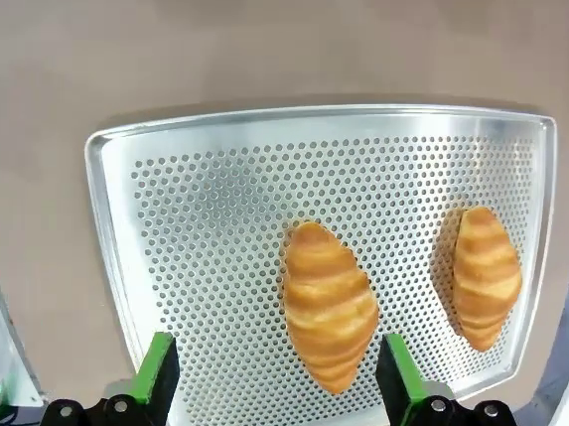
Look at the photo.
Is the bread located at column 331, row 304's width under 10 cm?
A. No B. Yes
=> B
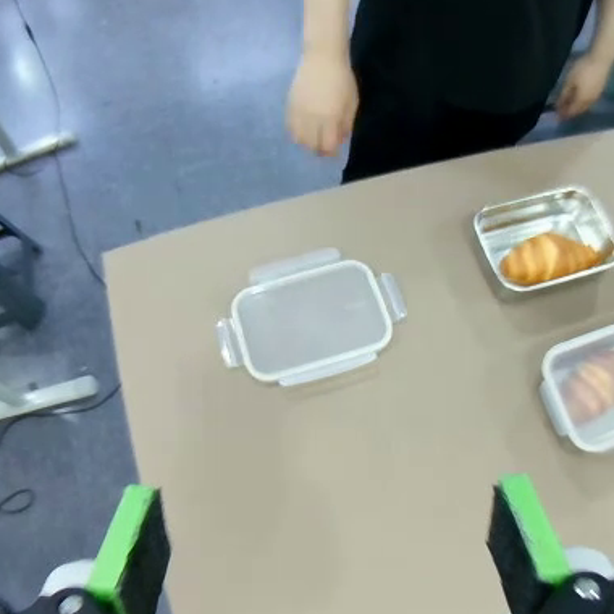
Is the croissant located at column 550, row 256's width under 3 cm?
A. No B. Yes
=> A
